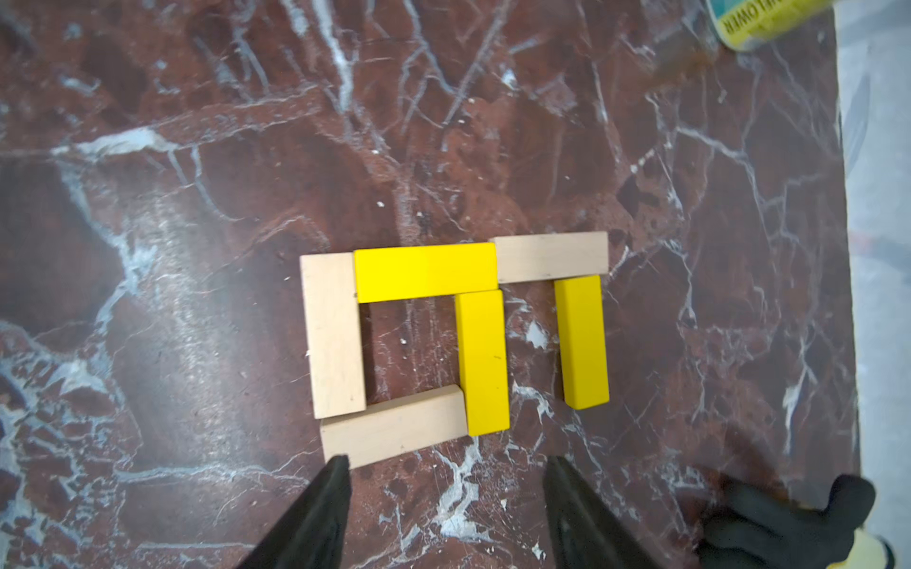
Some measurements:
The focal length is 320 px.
The longer pale block at column 327, row 271 vs. the yellow block at column 580, row 313 — which is nearer the gripper?
Answer: The longer pale block
so is the black glove at column 770, row 534 left of the tool tip or what
Write 1 for yes and 0 for no.
Answer: 0
Before grasping, in my camera's picture, do I need to go up or down to point straight at the black glove at column 770, row 534?
Answer: Down
